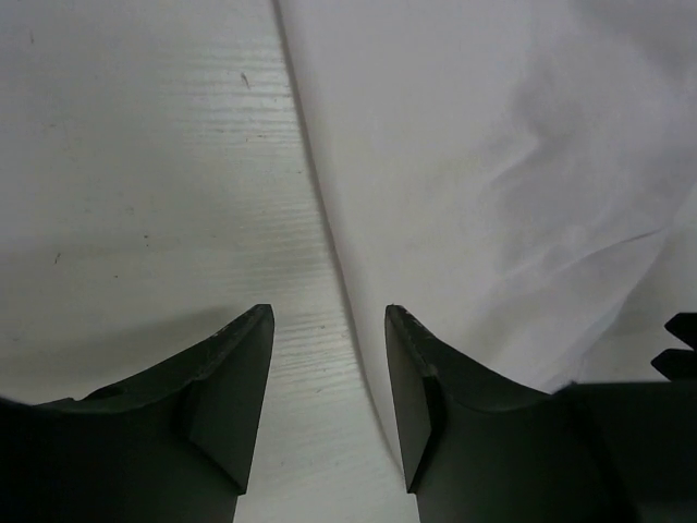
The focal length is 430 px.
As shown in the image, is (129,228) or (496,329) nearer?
(129,228)

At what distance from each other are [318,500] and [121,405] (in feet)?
0.56

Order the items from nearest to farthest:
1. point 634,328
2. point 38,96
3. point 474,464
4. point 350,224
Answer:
point 474,464 < point 38,96 < point 350,224 < point 634,328

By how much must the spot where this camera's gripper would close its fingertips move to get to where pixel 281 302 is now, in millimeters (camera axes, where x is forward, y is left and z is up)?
(31, 20, 2)

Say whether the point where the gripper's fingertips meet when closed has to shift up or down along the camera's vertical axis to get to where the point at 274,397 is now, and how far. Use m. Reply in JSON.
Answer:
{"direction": "down", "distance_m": 0.040}

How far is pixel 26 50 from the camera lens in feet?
0.44

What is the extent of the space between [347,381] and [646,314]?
214 millimetres

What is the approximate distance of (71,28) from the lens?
0.14 meters

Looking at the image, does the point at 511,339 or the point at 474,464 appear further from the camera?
the point at 511,339

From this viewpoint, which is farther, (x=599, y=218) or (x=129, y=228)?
(x=599, y=218)

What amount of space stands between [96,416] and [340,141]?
0.496ft

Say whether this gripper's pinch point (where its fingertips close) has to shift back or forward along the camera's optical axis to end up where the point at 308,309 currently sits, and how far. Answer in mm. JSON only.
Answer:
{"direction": "forward", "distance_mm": 36}

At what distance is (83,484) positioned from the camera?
49 mm

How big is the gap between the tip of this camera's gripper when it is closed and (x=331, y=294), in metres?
0.04

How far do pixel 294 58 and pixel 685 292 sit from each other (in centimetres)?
30.0

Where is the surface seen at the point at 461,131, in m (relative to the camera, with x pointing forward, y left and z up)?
(0.199, -0.057, 0.064)

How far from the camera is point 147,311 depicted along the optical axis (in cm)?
16.1

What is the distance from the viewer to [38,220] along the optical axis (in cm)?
14.3

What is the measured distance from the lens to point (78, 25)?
0.454 feet

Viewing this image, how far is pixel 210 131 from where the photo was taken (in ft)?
0.52

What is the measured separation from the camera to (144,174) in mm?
153

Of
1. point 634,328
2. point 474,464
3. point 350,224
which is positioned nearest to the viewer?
point 474,464

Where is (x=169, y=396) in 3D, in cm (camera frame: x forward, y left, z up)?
(7.1, 2.9, -2.1)

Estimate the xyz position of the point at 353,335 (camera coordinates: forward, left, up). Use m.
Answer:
(0.196, -0.006, -0.031)

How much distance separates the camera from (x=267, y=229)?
17.3 centimetres

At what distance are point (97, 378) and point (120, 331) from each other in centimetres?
2.0

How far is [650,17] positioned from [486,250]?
0.533 ft
